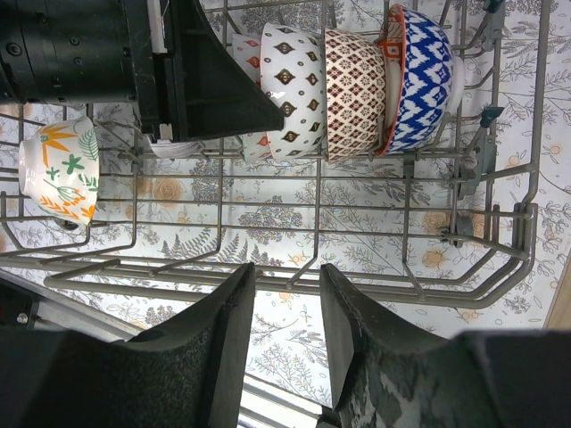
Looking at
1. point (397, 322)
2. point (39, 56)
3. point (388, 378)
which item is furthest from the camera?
point (39, 56)

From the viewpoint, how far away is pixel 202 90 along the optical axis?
21.9 cm

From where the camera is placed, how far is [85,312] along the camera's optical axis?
0.471 m

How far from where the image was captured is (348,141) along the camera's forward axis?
28.0 centimetres

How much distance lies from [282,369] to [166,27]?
36.5 centimetres

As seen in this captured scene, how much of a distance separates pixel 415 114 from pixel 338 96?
2.21 inches

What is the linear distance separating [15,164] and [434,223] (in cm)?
56.3

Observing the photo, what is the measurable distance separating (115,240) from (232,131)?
0.991 feet

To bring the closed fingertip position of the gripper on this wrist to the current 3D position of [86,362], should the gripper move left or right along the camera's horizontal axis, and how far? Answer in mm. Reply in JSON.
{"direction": "left", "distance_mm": 19}

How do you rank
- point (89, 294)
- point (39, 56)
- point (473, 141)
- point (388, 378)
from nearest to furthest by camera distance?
point (388, 378) < point (39, 56) < point (473, 141) < point (89, 294)

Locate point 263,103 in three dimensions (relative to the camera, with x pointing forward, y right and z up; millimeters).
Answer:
(243, -18, 80)

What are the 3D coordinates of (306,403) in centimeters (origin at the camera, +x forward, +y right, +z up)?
(40.5, 2.1, -21.6)

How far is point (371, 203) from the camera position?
38.3 cm

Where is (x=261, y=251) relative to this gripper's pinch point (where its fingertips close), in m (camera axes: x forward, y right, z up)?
(0.263, -0.031, -0.020)

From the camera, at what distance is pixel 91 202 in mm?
352

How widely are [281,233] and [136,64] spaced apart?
25.7cm

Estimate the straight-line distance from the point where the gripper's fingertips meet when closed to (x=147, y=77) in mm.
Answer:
123

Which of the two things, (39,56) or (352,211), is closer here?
(39,56)

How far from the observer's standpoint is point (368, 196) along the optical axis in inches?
15.09

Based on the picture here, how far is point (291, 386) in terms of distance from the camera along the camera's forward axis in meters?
0.408

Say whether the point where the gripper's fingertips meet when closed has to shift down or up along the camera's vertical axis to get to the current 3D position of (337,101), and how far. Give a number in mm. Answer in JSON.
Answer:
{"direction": "up", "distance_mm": 105}

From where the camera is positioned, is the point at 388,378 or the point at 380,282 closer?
the point at 388,378

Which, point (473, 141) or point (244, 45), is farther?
point (473, 141)

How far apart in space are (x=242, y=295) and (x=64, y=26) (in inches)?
6.49

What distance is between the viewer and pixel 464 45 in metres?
0.327

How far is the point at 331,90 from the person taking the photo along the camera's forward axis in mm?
255

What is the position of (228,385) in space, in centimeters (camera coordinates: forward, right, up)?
(8.6, -1.5, -4.2)
